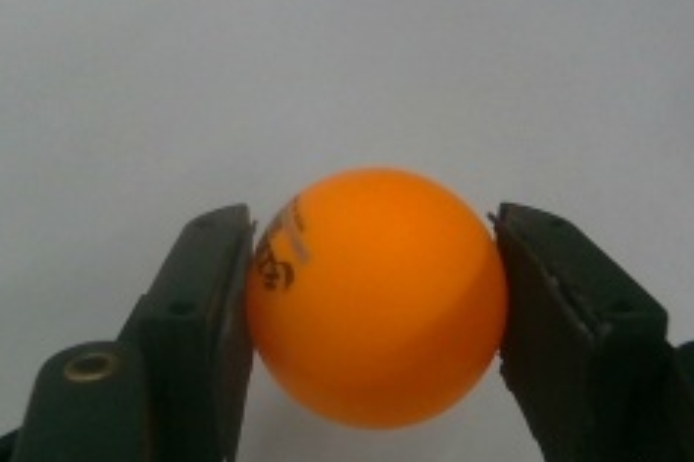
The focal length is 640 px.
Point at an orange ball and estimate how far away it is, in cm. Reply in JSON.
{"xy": [374, 275], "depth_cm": 7.3}
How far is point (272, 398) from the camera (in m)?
0.143
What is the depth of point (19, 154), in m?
0.162
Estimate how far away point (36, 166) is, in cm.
16.2
